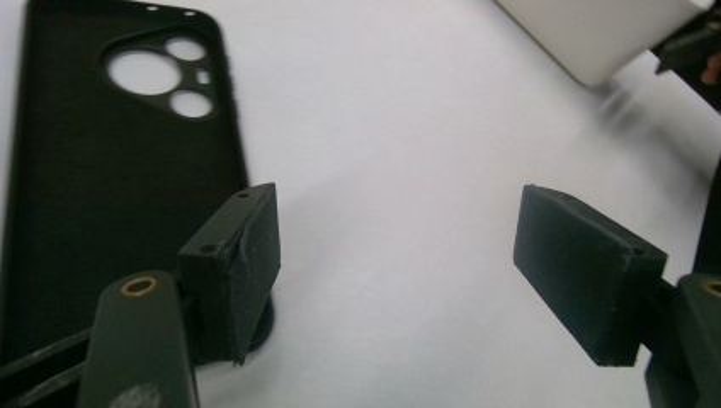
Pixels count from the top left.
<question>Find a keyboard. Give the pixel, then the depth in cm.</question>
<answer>not visible</answer>
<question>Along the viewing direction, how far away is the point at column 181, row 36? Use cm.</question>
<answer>19.0</answer>
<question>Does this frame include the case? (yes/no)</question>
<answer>yes</answer>
